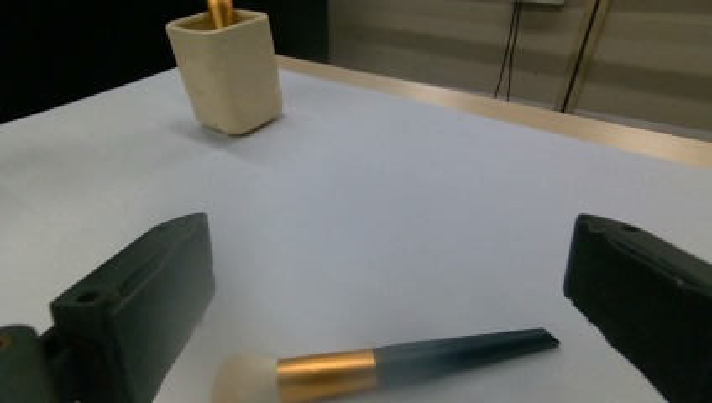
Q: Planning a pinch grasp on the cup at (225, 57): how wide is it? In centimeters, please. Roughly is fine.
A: 10 cm
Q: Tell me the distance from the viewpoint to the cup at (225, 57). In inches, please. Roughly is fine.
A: 13 in
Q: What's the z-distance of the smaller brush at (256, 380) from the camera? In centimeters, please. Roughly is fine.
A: 16 cm
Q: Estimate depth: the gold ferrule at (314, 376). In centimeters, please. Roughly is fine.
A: 17 cm
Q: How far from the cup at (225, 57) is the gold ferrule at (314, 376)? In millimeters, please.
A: 293 mm
